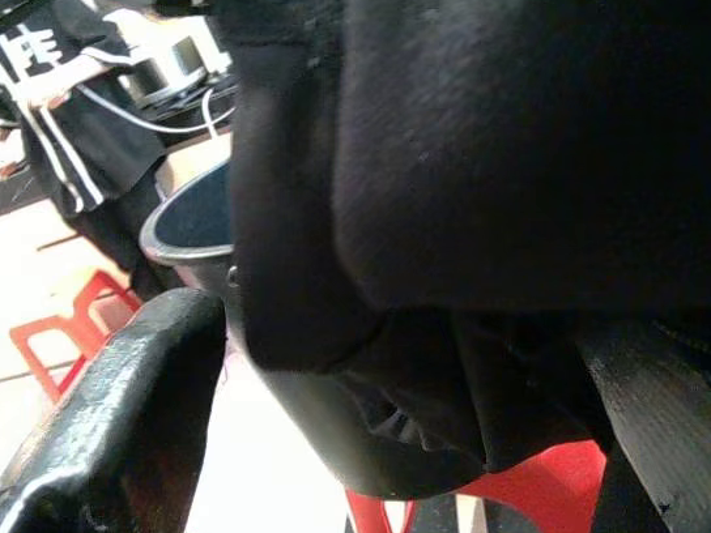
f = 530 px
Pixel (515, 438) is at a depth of 13.1 cm.
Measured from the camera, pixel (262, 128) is 8.3 cm away.
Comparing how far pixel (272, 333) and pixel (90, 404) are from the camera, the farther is pixel (272, 333).
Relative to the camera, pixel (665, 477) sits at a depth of 7.3 cm.
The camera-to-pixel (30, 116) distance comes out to 103.6 cm.
